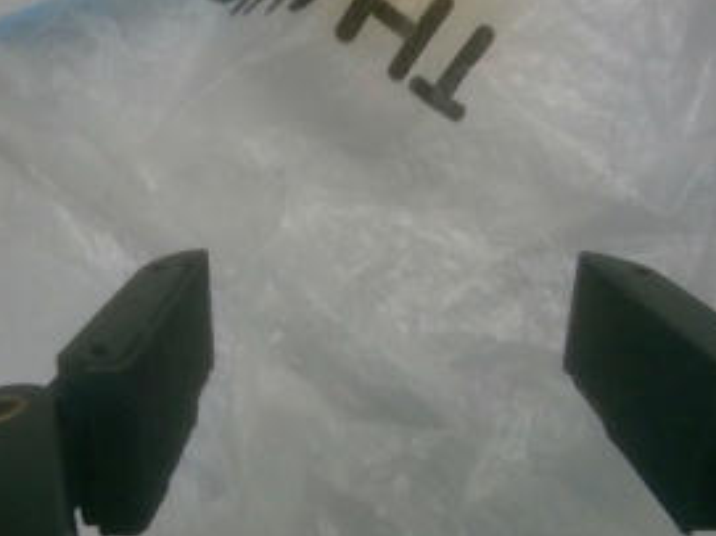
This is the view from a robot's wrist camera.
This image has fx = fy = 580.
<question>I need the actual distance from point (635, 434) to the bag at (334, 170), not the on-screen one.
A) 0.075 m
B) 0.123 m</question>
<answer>B</answer>
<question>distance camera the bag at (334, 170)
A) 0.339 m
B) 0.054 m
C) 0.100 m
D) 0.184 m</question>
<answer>D</answer>
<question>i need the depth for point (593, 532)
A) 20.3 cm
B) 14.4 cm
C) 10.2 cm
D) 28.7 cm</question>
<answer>B</answer>
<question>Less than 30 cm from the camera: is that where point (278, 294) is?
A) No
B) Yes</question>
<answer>B</answer>
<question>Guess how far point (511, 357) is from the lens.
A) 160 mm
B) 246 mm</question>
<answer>A</answer>
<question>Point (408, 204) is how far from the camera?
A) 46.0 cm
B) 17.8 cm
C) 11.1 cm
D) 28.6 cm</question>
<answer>B</answer>
